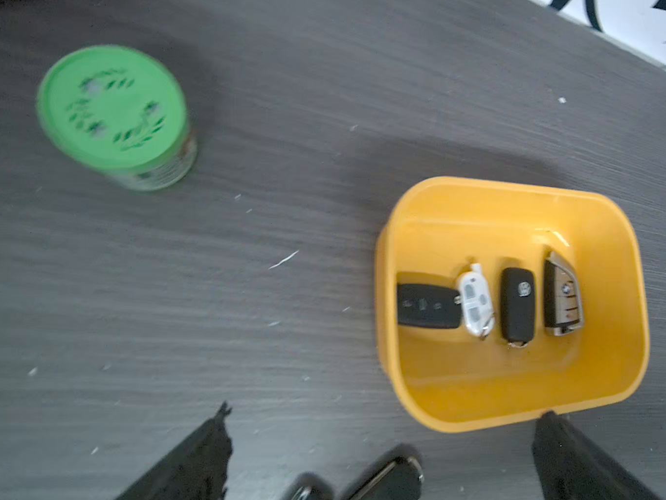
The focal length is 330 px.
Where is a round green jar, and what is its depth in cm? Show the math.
Position in the image: (114, 115)
Endpoints: (92, 168), (153, 58)
Size in pixels = √((153 − 92)² + (168 − 58)²) = 126 px
Real size ≈ 6.9 cm
Distance = focal length × real size / size in pixels = 330 × 6.9 / 126 = 18.1 cm
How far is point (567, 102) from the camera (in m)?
0.391
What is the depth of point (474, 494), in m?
0.283
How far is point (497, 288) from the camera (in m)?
0.312
